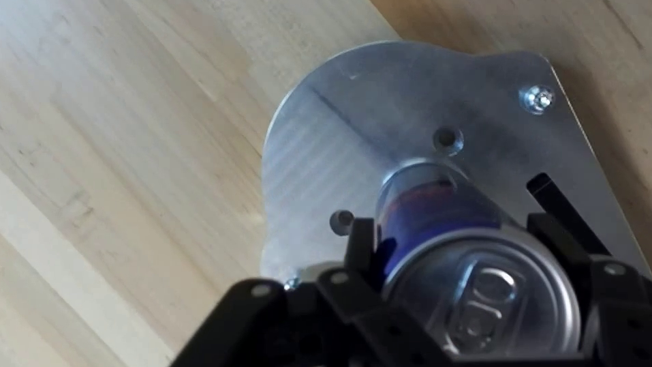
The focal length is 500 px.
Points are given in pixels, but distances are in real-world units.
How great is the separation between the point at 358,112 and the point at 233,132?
0.078 metres

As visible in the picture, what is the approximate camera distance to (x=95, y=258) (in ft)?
1.066

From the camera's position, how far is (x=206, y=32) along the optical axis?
0.913ft

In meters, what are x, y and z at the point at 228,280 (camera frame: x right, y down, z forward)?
(-0.059, 0.060, 0.310)

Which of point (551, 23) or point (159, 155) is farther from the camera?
point (159, 155)

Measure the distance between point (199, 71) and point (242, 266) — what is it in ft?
0.383

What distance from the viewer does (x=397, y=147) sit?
252 millimetres

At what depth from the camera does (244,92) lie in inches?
11.08

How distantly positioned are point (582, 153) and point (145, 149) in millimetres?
240

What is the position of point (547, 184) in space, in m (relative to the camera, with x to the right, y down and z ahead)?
(0.110, 0.000, 0.241)

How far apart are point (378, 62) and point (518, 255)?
14.2 cm

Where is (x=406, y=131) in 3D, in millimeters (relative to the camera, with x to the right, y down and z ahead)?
(41, -26, 249)

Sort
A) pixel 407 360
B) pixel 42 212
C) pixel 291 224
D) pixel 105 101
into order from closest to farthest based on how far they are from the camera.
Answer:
pixel 407 360 < pixel 291 224 < pixel 105 101 < pixel 42 212

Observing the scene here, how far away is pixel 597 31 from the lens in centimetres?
23.8

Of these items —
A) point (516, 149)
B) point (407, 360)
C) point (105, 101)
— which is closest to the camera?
point (407, 360)

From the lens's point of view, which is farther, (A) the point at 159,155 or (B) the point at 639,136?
(A) the point at 159,155

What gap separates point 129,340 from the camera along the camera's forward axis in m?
0.334

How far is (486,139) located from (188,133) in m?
0.167

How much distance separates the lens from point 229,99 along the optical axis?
28.4cm

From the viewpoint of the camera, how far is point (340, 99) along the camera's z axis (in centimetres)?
25.2

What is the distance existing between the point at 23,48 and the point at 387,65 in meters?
0.214

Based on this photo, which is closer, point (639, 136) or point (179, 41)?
point (639, 136)

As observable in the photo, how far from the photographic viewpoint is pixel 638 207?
0.825ft
